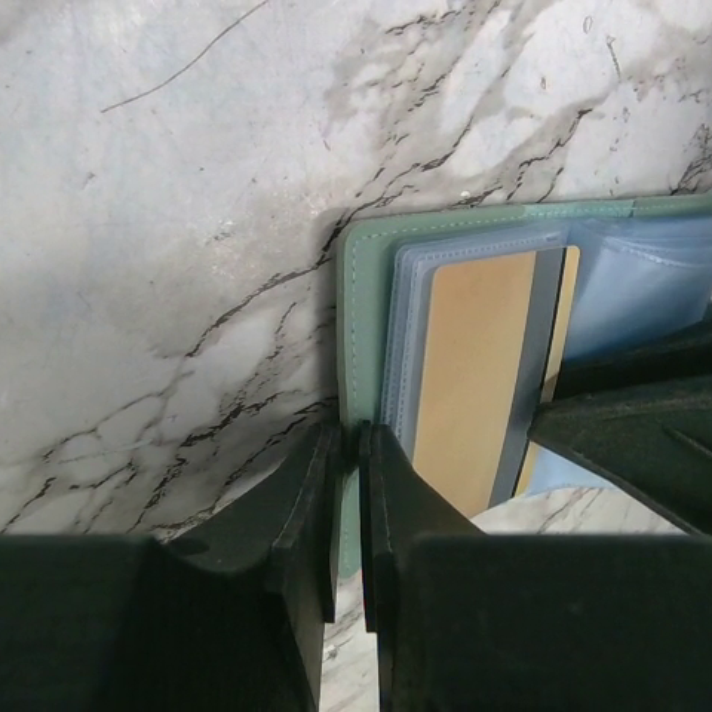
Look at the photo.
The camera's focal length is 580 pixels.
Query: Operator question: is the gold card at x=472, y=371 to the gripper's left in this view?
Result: no
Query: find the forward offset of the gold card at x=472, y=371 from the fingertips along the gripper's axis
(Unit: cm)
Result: That'd be 1.9 cm.
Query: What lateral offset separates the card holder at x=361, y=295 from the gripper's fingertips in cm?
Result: Approximately 0.2 cm right.
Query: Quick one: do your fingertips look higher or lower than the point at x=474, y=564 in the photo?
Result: In the photo, the fingertips appear higher than the point at x=474, y=564.
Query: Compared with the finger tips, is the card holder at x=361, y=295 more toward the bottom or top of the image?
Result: The card holder at x=361, y=295 is closer to the top edge than the finger tips.
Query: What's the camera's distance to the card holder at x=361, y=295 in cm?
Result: I'd estimate 13.8 cm.
